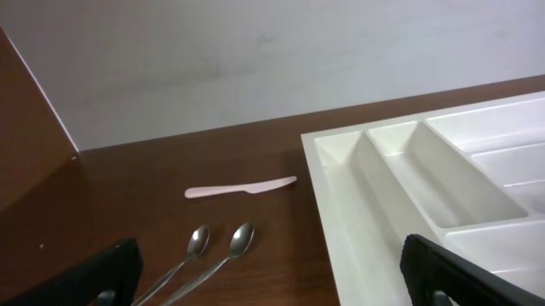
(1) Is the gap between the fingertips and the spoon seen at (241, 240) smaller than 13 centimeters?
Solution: no
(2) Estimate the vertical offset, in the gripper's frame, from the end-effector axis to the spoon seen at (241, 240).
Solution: You'd move 0.155 meters down.
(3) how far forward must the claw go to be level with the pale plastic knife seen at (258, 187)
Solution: Around 0.277 meters forward.
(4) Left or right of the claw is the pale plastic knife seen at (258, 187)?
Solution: I'd say left.
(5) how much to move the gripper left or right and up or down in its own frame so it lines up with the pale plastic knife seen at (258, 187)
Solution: It's 0.022 meters left and 0.154 meters down.
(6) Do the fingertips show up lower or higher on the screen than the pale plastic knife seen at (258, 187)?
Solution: The fingertips are lower in the shot.
